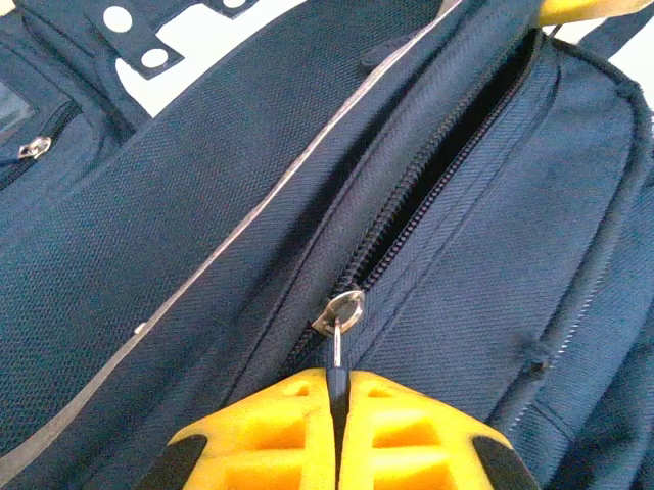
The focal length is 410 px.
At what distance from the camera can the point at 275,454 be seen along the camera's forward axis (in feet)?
0.196

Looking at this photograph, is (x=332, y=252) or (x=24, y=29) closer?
(x=332, y=252)

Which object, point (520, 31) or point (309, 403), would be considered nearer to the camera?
point (309, 403)

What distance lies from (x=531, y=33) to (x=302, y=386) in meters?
0.129

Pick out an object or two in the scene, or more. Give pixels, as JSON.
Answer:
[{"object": "zip", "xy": [450, 143]}]

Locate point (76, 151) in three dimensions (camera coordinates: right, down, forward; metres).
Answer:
(-0.125, -0.048, 0.200)

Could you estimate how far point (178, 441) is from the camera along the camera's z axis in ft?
0.205

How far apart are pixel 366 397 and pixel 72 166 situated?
0.191m

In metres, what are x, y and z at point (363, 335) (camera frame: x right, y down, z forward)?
(0.010, 0.023, 0.106)

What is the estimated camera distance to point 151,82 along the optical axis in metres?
0.213

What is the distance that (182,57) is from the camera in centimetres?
21.8

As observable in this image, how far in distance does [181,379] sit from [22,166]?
157 mm

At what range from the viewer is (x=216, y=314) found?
0.390 feet

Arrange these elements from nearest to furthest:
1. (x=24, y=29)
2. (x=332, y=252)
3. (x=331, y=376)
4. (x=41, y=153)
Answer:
(x=331, y=376) < (x=332, y=252) < (x=41, y=153) < (x=24, y=29)

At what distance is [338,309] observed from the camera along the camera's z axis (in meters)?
0.100

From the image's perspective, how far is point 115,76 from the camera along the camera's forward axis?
0.218 meters

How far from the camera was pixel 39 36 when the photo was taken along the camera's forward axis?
24.5 cm
